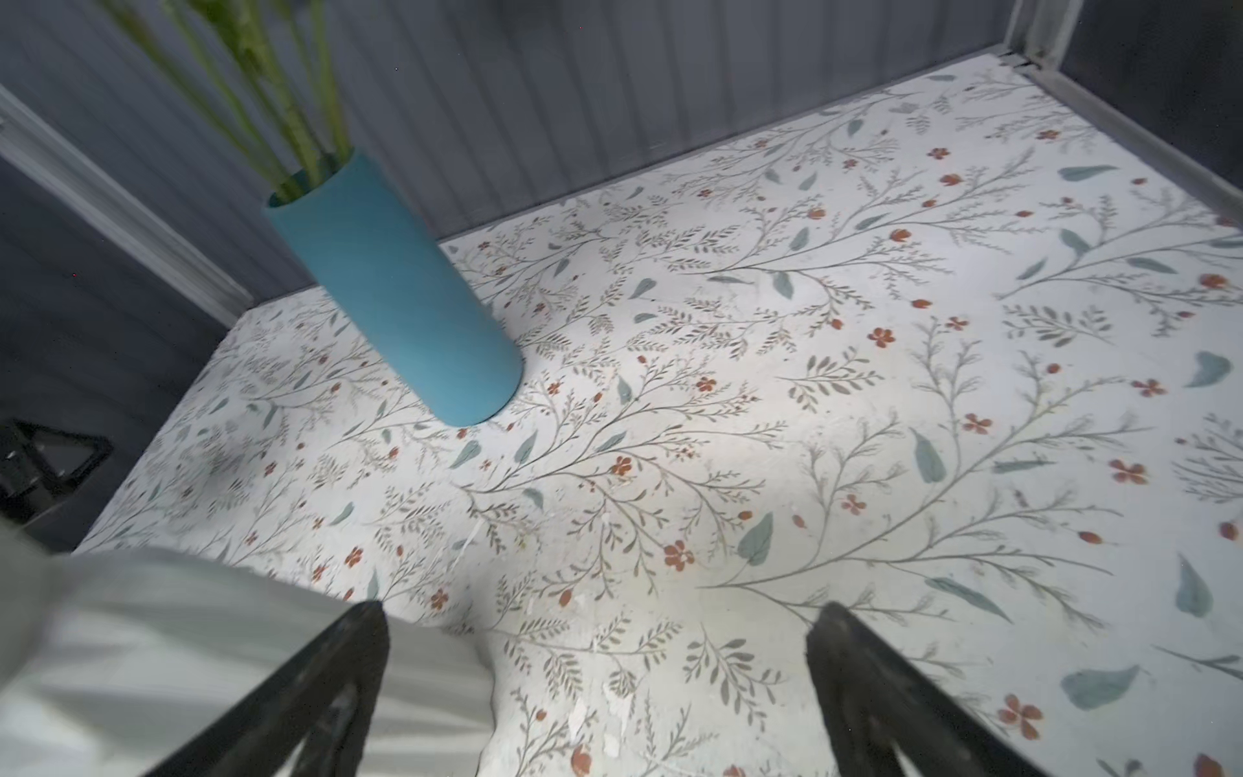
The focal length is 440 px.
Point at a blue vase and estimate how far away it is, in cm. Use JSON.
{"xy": [360, 241], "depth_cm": 28.0}
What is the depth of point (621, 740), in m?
0.236
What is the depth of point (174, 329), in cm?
71.9
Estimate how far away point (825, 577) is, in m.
0.246
